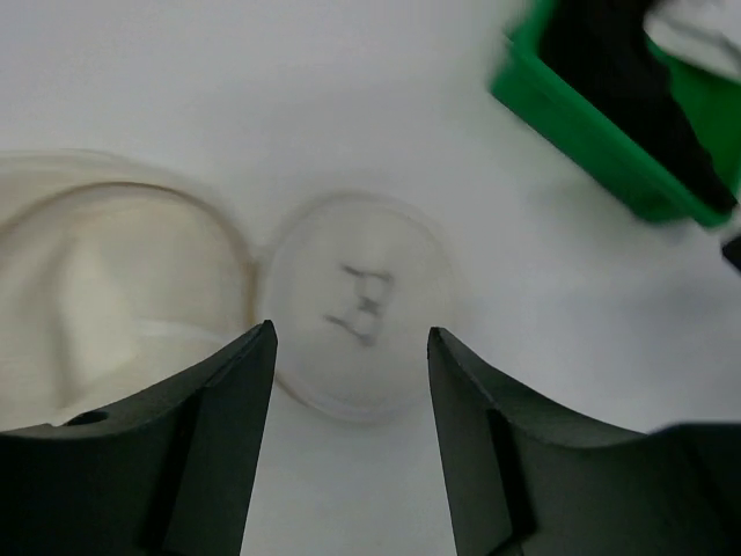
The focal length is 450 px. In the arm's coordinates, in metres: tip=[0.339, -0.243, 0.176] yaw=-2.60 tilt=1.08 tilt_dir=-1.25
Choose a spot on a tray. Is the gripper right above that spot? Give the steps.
Tray: at (579, 151)
Going straight down, the gripper lands at: (269, 341)
Gap right in the picture ≈ 0.252 m
Gap up in the picture ≈ 0.167 m
Picture right, in the arm's axes = (cos(yaw), sin(yaw)) = (cos(-2.60), sin(-2.60)) = (-0.857, -0.516)
Picture up, in the arm's axes = (-sin(yaw), cos(yaw)) = (0.516, -0.857)
Move = gap right * picture right + gap up * picture up = 0.252 * (-0.857, -0.516) + 0.167 * (0.516, -0.857) = (-0.130, -0.273) m
Target = tip + move = (0.339, -0.243) + (-0.130, -0.273) = (0.209, -0.516) m
Distance to move = sqrt((-0.130)^2 + (-0.273)^2) = 0.302 m
Lined up (within 0.02 m)? 0.302 >= 0.02, so no
